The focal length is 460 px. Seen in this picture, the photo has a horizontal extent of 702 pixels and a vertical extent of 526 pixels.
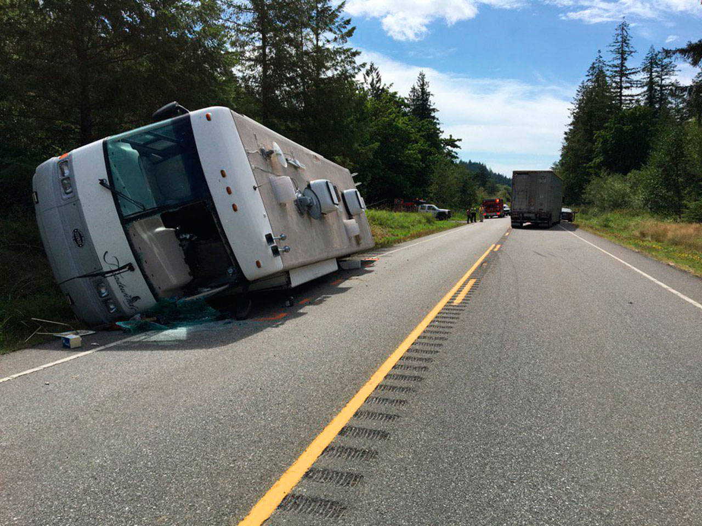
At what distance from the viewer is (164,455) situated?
306cm

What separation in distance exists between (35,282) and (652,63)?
88819 millimetres

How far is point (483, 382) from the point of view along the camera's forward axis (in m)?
4.30

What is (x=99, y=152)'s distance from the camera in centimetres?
666

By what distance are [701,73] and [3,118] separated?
34.4 metres

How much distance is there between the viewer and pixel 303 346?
5562 mm

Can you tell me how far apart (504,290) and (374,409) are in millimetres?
6043

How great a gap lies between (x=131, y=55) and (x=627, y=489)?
1215 centimetres

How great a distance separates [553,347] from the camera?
17.7 feet

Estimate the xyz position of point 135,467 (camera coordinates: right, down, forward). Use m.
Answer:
(-1.36, 1.29, 2.93)

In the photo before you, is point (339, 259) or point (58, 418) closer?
point (58, 418)

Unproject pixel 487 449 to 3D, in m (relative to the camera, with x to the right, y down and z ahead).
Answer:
(0.92, 1.25, 3.11)

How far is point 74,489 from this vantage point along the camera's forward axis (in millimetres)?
2701

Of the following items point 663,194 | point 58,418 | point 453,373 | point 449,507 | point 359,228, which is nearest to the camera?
point 449,507

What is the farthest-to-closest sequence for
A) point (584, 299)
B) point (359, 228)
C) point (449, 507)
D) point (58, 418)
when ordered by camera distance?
point (359, 228), point (584, 299), point (58, 418), point (449, 507)

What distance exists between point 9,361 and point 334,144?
15.8 metres

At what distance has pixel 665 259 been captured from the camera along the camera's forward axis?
1486cm

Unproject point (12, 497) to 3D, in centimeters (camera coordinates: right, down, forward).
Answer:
(-193, 134, 264)

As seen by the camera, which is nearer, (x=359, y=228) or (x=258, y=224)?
(x=258, y=224)

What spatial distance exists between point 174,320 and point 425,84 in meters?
79.8

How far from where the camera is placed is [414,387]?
4.18m

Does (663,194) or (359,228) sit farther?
(663,194)

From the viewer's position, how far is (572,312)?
7242 mm
